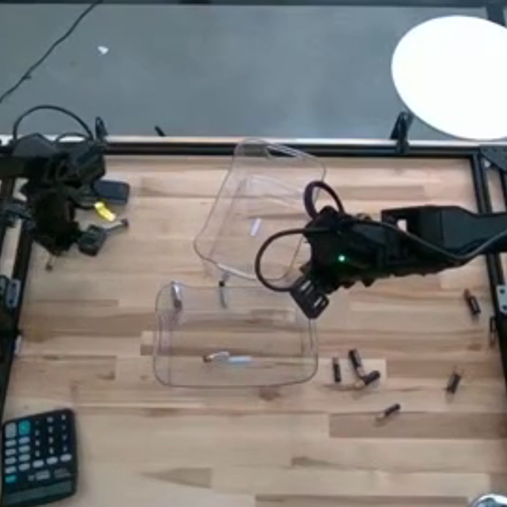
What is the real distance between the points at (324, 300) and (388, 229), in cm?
14.4
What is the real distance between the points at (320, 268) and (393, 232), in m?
0.143
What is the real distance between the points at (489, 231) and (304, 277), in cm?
24.2
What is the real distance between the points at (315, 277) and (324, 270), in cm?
3.3
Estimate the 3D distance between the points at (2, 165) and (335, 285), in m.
0.482
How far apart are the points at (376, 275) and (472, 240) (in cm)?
13.6
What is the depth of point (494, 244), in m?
0.679
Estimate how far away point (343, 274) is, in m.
0.812
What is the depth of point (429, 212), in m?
0.701
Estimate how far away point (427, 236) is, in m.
0.690
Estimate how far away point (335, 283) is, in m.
0.840
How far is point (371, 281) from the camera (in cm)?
79.8
